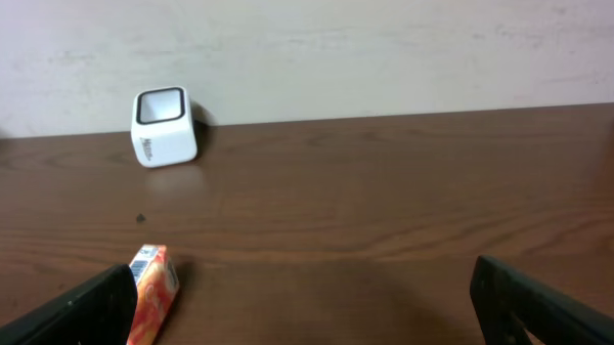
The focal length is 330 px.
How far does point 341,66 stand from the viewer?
54.3cm

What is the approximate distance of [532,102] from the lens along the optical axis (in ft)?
1.888

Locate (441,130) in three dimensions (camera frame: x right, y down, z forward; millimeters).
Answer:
(213, -66, 529)

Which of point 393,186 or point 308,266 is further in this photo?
point 393,186

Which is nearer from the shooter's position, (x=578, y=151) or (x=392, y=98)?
(x=578, y=151)

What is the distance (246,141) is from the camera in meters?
0.540

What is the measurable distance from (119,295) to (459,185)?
15.49 inches

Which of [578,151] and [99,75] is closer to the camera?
[578,151]

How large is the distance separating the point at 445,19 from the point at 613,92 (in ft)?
1.062

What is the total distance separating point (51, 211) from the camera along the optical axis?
0.411m

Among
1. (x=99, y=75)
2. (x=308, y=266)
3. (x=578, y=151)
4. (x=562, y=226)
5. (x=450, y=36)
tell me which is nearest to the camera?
(x=308, y=266)

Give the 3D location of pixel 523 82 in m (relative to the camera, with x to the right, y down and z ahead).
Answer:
(0.360, -0.150, 0.555)

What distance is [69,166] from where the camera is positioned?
50.9cm

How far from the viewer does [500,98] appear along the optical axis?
0.571 metres

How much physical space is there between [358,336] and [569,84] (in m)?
0.571

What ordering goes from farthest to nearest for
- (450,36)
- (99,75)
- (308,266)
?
(99,75) → (450,36) → (308,266)

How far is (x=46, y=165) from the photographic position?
0.518 meters

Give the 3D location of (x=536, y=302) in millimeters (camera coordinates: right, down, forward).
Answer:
(51, 29, 75)

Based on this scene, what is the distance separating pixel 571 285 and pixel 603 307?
0.022 metres

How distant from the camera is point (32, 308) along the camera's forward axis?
0.288 metres

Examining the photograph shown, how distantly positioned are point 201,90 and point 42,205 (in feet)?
0.940

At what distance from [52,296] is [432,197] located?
398mm

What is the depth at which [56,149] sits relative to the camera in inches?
22.17
